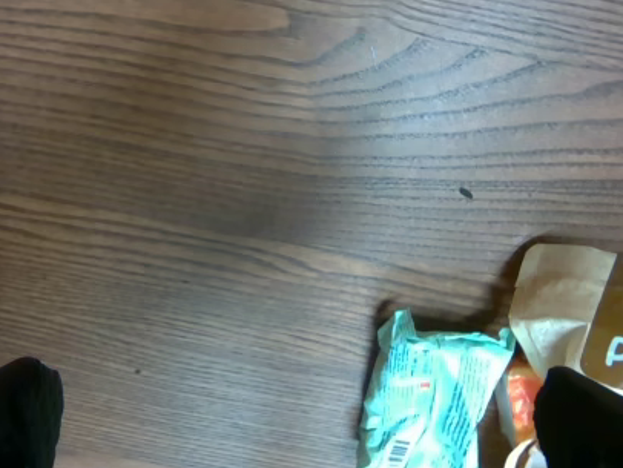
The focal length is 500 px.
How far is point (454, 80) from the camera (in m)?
0.261
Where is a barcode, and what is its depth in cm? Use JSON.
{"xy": [399, 451], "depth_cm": 28.6}
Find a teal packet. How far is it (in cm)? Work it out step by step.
Position in the image: (439, 370)
Endpoints: (367, 395), (481, 416)
Span in the image = sqrt((481 - 367)**2 + (416 - 395)**2) = 116 px
Actual span ~ 6.3 cm
Distance = focal length * actual span / span in the image = 500 * 6.3 / 116 = 27.2 cm
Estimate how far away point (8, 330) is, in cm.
29.7
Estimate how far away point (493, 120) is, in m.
0.266
